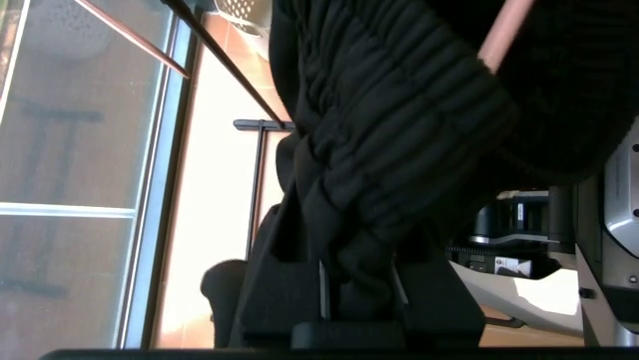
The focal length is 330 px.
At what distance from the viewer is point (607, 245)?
0.312 metres

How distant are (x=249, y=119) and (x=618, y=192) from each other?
1260 mm

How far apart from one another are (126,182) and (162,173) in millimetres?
139

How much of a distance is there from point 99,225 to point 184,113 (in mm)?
575

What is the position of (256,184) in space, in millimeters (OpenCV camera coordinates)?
(-245, 16, 1342)

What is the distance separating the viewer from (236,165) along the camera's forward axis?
137.4 cm

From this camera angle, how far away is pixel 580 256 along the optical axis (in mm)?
332

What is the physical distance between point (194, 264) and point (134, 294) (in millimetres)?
259

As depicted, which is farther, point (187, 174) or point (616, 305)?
point (187, 174)

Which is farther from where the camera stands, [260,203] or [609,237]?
[260,203]

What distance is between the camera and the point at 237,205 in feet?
4.419

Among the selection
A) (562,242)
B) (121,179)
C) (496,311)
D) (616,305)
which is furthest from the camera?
(121,179)

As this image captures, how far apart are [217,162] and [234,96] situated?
0.301m

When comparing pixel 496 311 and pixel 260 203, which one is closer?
pixel 496 311

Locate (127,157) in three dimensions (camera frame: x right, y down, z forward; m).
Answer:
(-0.738, -0.091, 1.266)

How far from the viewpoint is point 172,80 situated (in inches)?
56.38

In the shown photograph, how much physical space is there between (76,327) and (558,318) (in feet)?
4.731

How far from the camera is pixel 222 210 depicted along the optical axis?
1355 mm

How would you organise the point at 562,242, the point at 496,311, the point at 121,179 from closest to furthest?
the point at 562,242 < the point at 496,311 < the point at 121,179

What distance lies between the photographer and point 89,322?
1.135m

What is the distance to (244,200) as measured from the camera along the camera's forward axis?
1347 mm

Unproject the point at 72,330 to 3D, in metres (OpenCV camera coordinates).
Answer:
(-0.811, 0.500, 1.071)

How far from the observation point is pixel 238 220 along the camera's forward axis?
4.386 ft
